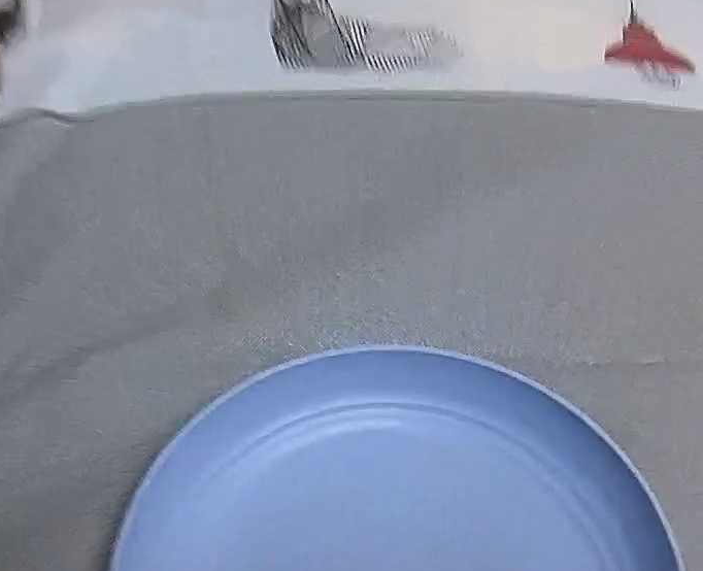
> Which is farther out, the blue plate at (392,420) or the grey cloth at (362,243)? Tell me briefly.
The grey cloth.
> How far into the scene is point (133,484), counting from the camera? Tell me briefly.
It's roughly 264 mm from the lens.
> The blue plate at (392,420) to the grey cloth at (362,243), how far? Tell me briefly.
I'd say 107 mm.
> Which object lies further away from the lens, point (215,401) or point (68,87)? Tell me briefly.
Point (68,87), I'd say.
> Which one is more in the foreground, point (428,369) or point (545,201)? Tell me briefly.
Point (428,369) is closest.
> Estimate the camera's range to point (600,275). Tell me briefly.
Roughly 375 mm.
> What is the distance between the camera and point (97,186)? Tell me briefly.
It's 388 mm away.
